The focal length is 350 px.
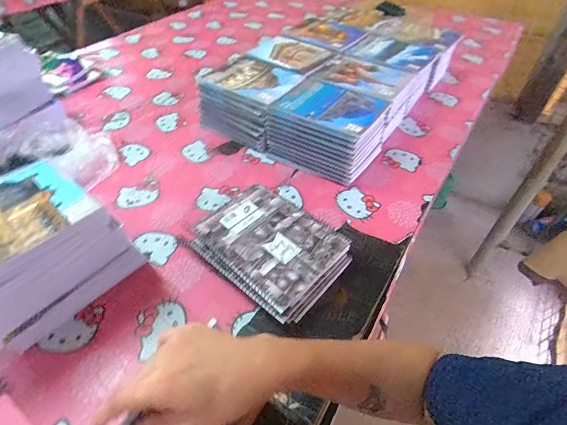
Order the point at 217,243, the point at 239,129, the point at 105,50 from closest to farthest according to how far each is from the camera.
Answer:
the point at 217,243 → the point at 239,129 → the point at 105,50

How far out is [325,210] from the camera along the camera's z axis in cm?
67.0

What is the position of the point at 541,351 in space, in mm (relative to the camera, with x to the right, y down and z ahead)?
(1056, 570, 1413)

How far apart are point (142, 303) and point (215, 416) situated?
0.982 ft

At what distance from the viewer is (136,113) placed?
0.922m

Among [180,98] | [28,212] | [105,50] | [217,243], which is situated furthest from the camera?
[105,50]

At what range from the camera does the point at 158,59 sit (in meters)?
1.153

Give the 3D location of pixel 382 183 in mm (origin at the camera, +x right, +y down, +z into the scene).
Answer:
(205, -60, 717)

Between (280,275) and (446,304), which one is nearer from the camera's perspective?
(280,275)

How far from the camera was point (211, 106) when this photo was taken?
792 millimetres

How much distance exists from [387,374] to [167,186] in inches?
21.23

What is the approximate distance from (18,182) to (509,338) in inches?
67.73

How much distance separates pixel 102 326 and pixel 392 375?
1.311ft

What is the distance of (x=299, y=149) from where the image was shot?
71.5 centimetres

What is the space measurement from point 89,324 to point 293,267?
30.7 centimetres

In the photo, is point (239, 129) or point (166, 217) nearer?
point (166, 217)

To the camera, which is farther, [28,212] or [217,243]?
[217,243]

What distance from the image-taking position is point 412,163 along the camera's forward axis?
0.762 m

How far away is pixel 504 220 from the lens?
155.7cm

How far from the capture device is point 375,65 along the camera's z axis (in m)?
0.854

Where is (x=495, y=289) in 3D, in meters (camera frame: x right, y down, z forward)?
(1.019, 0.372, 1.663)

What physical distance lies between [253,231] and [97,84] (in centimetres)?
82.6

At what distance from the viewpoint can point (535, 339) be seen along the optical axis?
143.9 cm
